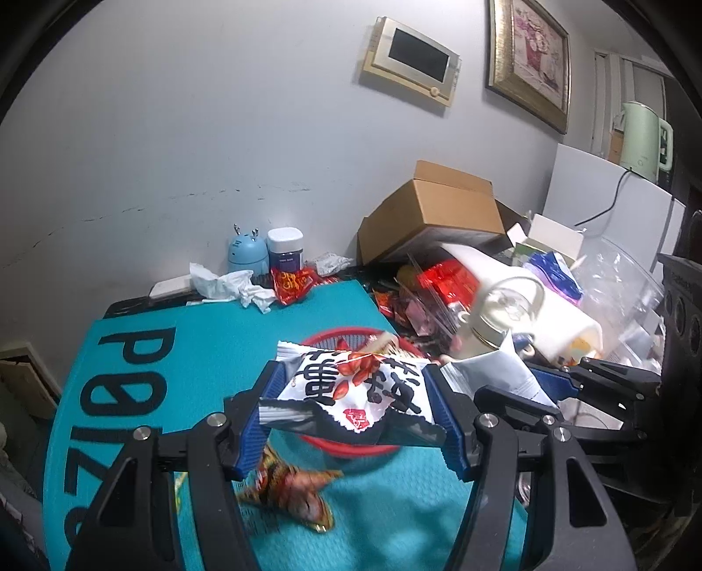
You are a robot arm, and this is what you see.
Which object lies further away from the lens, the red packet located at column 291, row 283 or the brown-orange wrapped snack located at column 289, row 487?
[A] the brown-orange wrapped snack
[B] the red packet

B

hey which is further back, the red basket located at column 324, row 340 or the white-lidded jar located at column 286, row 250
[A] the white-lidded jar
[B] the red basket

A

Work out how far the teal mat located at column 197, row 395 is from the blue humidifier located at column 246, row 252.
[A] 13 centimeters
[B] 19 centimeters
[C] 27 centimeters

C

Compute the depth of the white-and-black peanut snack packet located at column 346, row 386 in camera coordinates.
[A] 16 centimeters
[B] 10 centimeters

B

